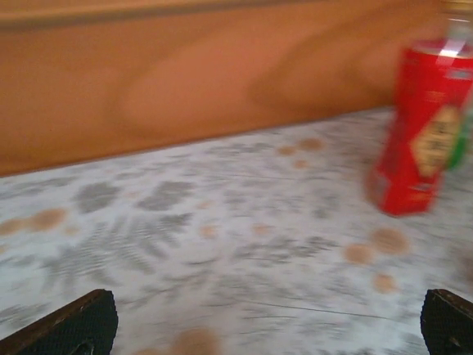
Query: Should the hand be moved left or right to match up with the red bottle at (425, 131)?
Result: right
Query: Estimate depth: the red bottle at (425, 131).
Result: ~28.6 centimetres
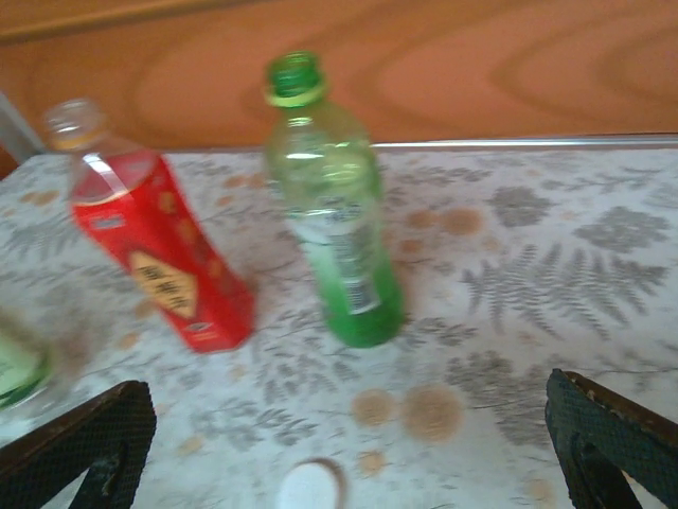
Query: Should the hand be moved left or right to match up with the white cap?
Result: left
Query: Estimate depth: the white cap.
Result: ~26.2 centimetres
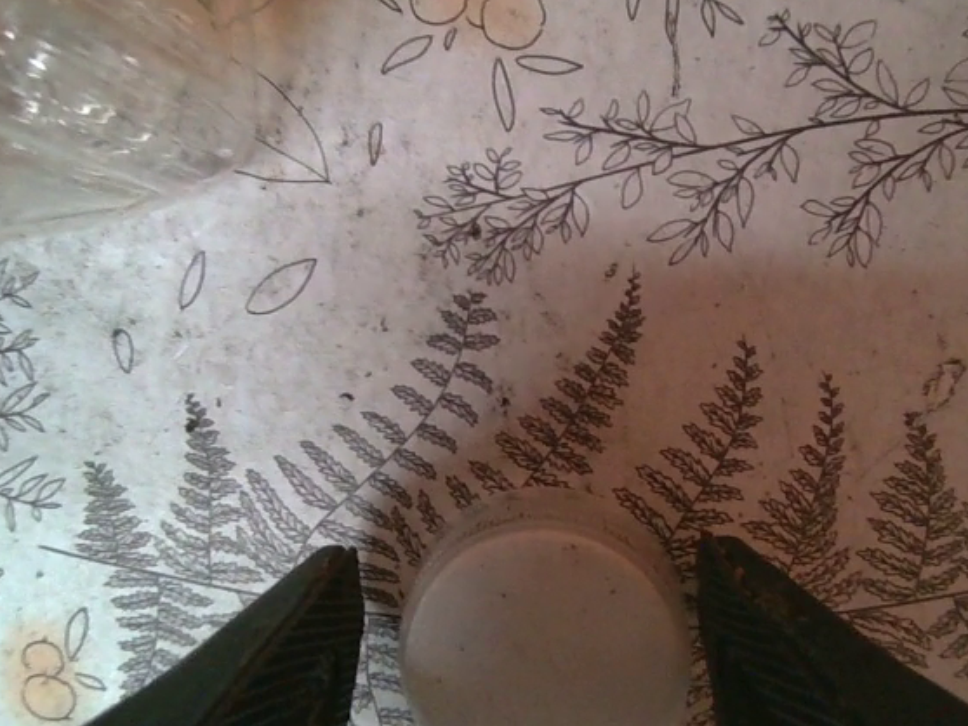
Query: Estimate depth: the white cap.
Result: ~8.7 centimetres
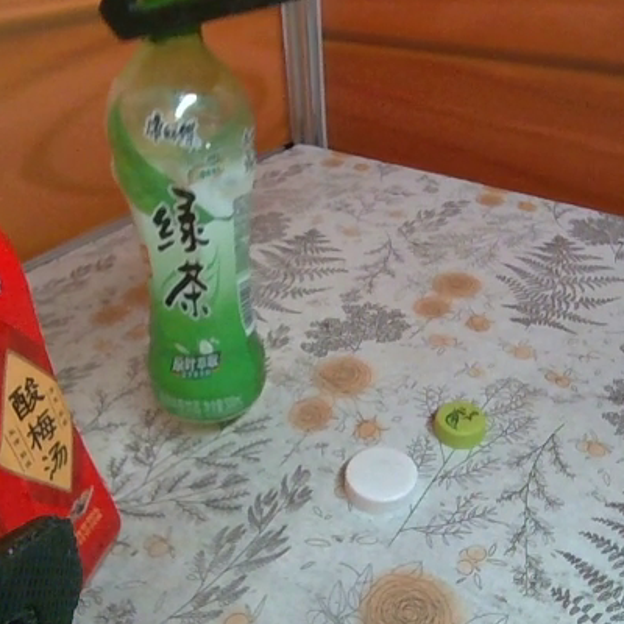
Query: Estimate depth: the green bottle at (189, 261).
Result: ~29.5 centimetres
